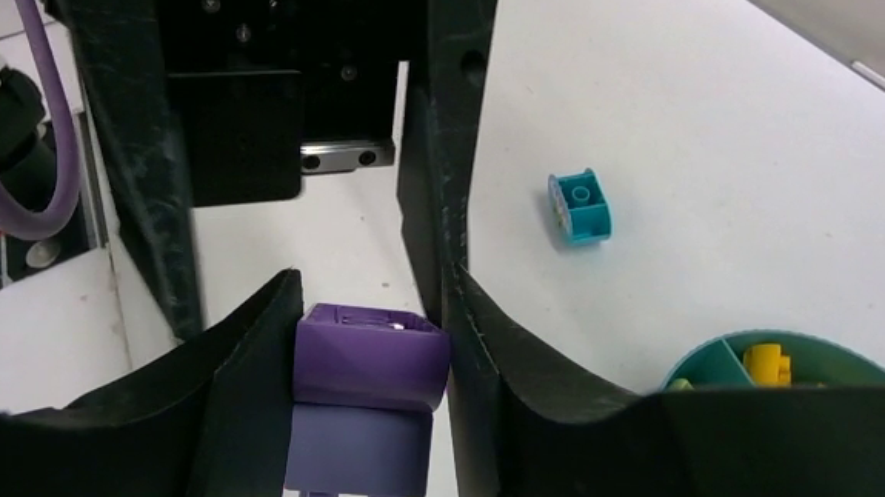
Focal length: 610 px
Rejecting the object shown higher in the frame, which of the yellow lego at (765, 363) or the teal lego at (579, 210) would be chosen?
The yellow lego

Suppose the photo is turned upside down. Does the teal lego at (579, 210) end up nearer the bottom than the yellow lego at (765, 363)?
Yes

Loading items starting from the right side of the image, is the teal lego at (579, 210) loaded after or before the yellow lego at (765, 363)?
After

Which way do you tap the yellow lego at (765, 363), right or left in this view, to open the gap between it and the teal lego at (579, 210)?
Right

Suppose a leash fixed at the camera lets a toy go as far as the purple lego at (362, 402) at most. Could the toy get to the teal lego at (579, 210)?
No

